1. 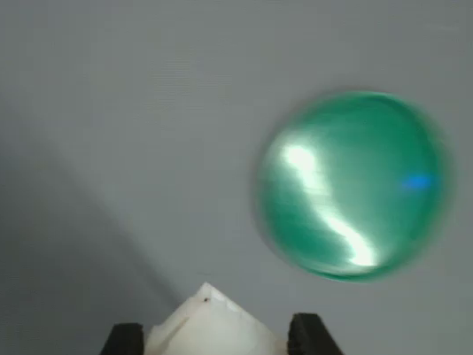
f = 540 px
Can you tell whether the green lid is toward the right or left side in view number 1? right
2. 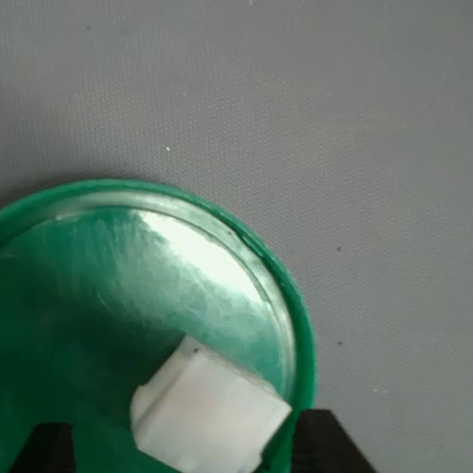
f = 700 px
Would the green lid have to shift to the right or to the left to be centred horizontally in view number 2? right
